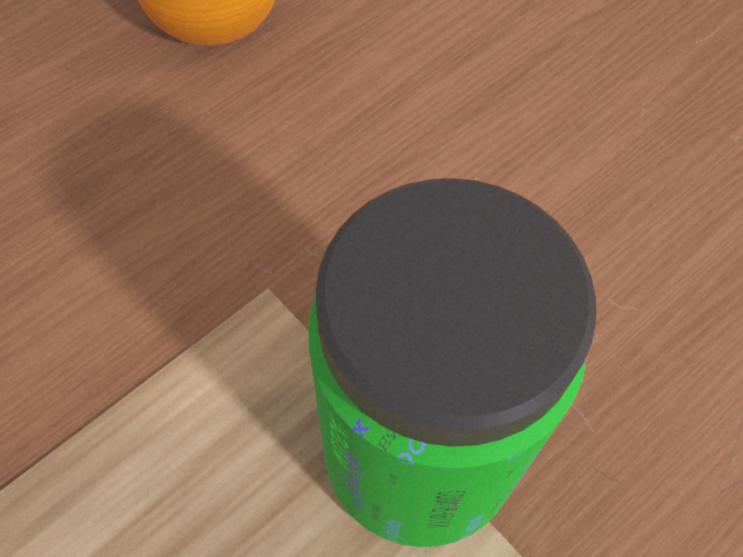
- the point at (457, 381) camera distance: 0.158 m
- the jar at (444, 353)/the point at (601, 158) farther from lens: the point at (601, 158)
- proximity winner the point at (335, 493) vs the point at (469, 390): the point at (469, 390)
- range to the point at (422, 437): 0.163 m
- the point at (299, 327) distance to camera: 0.292 m
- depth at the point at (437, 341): 0.162 m
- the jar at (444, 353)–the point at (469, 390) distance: 0.009 m
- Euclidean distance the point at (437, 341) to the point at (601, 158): 0.196 m
